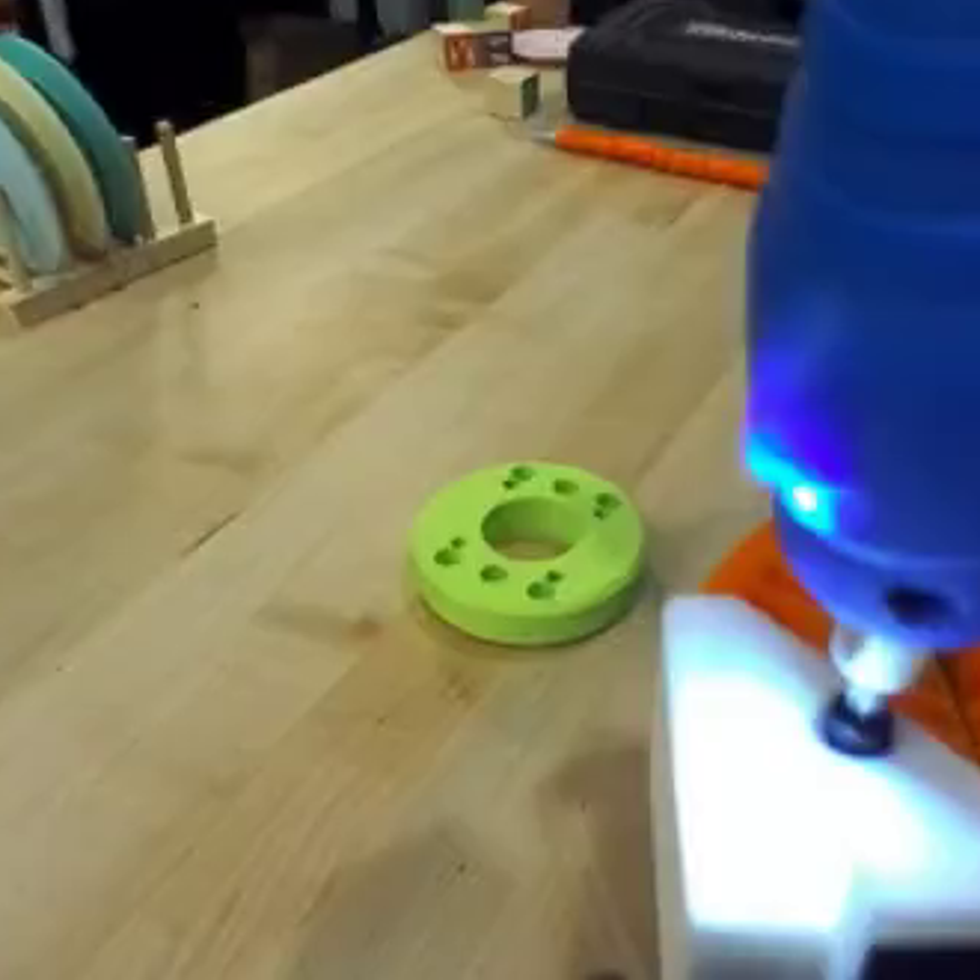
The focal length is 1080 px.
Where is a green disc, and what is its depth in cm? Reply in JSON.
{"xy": [530, 536], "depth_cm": 42.5}
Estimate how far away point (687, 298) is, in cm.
61.0
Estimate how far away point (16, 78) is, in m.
0.518
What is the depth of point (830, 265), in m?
0.086
